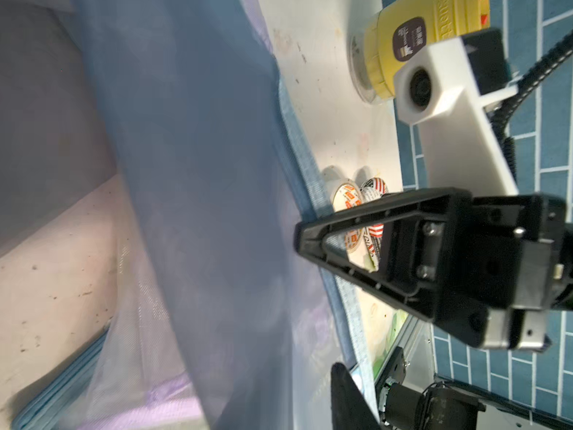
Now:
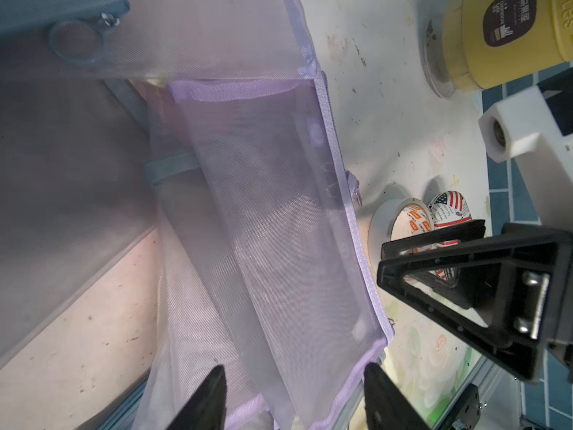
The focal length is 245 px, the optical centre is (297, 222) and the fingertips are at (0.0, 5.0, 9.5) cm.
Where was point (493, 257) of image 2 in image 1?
[404, 212]
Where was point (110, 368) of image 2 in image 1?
[59, 325]
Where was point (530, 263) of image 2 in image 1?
[432, 215]
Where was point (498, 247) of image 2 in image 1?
[408, 202]
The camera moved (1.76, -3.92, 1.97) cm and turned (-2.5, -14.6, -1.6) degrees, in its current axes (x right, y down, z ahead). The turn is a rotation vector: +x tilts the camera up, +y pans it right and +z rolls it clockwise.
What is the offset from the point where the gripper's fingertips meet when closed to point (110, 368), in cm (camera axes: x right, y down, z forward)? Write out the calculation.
In image 1: (59, 325)
Lens distortion: small
Corrected for the turn = (59, 325) rotated by (2.5, 14.6, 1.6) degrees = (158, 291)
Parallax in y = 291 − 368 = -77 px
Pixels from centre = 291 − 222 = 69 px
Depth = (focal length × move down − pixels from centre × move ahead) / parallax = (245 × (-3.92) − 69 × 1.97) / (-77) = (-960.4 − 135.93) / (-77) = -1096.33 / (-77) = 14.2 cm
Right of the camera ≈ -10.8 cm
Down from the camera ≈ 7.8 cm
Offset = (right, down, depth) − fingertips = (-10.8, 7.8, 14.2) − (0.0, 5.0, 9.5) = (-10.8, 2.8, 4.7) cm
Would closing now pinch that exact spot? no
